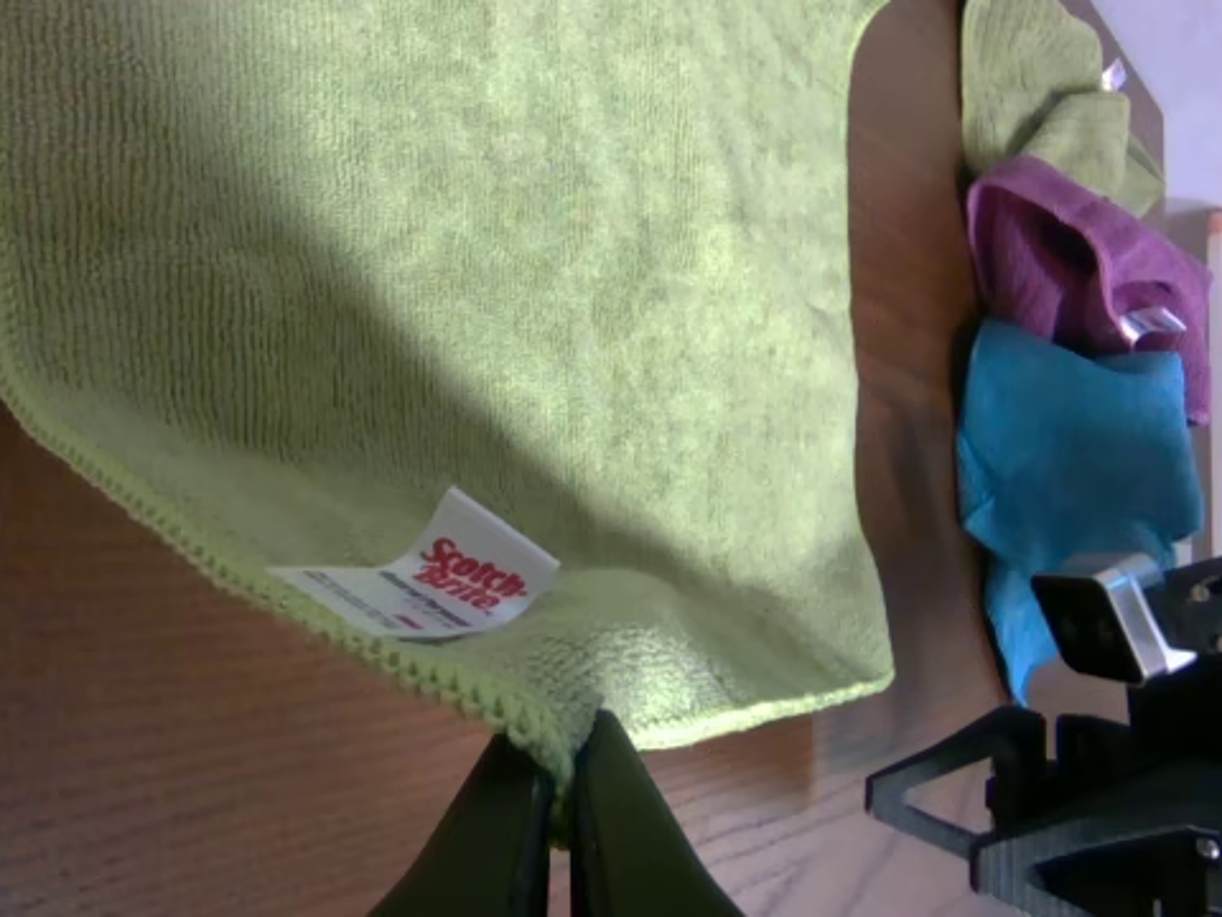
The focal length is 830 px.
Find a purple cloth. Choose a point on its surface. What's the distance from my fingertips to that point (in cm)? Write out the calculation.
Where the fingertips would meet: at (546, 753), depth ≈ 9.5 cm
Purple cloth: at (1083, 276), depth ≈ 40.8 cm
Ahead = object depth − fingertip depth = 40.8 − 9.5 = 31.3 cm
Right of the fingertips ≈ 26.4 cm
Down from the fingertips ≈ -12.5 cm
Distance = √(ahead² + right² + down²) = √(31.3² + 26.4² + (-12.5)²) = 42.8 cm
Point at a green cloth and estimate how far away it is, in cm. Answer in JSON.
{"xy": [413, 243], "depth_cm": 19.1}
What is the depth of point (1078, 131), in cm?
45.6
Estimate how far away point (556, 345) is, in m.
0.222
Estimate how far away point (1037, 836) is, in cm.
24.5
